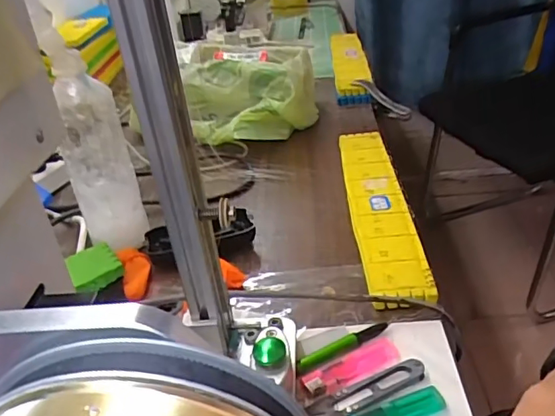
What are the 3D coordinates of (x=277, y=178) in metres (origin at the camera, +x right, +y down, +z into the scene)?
(0.000, -0.038, 0.680)

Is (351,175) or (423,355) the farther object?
(351,175)

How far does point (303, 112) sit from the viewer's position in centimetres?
76.8

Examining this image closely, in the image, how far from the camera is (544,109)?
1.24 meters

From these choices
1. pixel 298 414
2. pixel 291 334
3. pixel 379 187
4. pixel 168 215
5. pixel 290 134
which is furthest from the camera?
pixel 290 134

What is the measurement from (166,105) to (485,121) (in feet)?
3.80

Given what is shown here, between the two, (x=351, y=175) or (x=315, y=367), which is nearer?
(x=315, y=367)

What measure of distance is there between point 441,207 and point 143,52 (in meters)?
1.45

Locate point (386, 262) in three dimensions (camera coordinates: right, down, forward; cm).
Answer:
(10.2, 5.1, 50.0)

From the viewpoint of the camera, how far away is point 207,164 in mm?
725

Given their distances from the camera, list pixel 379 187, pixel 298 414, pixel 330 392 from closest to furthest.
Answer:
pixel 298 414
pixel 330 392
pixel 379 187

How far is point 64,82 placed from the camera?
0.50m

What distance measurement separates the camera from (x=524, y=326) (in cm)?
124.6

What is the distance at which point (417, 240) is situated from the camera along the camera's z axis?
0.52 meters

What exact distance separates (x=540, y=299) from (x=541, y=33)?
0.65 meters

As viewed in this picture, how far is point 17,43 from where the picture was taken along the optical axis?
0.29 m

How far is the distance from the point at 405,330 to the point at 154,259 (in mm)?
252

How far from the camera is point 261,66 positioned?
2.419 ft

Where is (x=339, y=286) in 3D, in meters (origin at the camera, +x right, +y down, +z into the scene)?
(0.058, 0.074, 0.502)

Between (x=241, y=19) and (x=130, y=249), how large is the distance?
636 mm

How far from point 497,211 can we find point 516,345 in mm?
463

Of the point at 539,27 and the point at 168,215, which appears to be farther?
the point at 539,27

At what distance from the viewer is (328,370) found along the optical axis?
40.2cm
